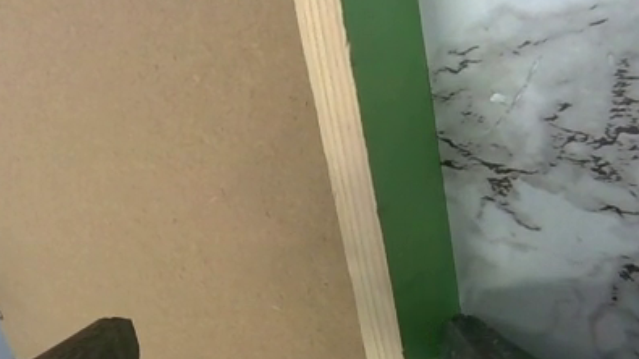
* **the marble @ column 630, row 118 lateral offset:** right by 5.8 centimeters
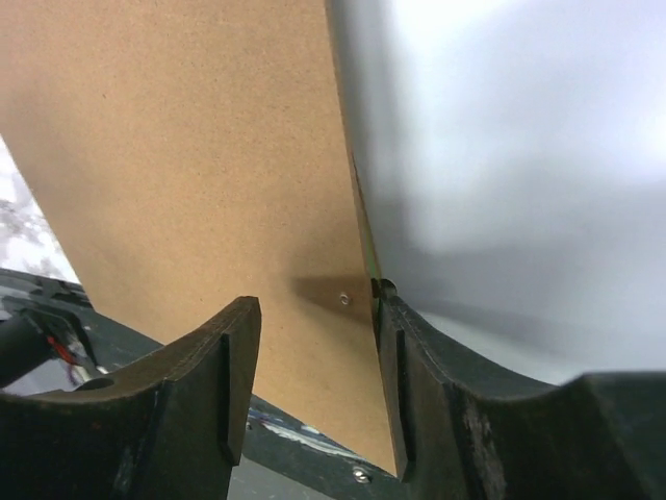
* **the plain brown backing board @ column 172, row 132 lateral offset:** left by 6.3 centimeters
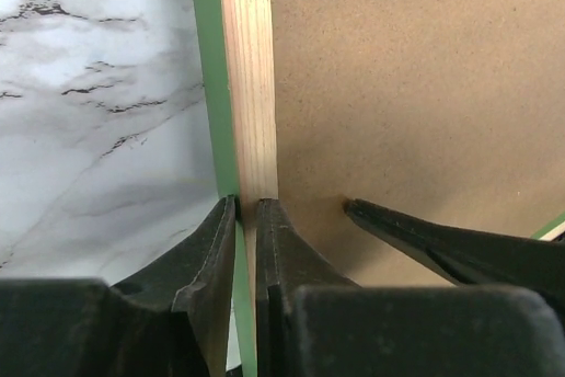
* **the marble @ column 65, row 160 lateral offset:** left by 5.4 centimeters
